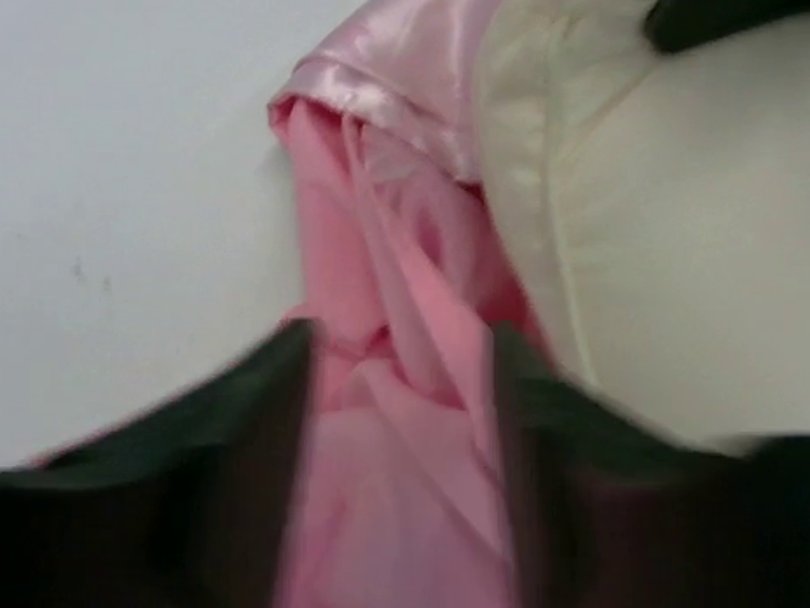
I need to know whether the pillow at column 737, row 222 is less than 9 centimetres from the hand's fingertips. No
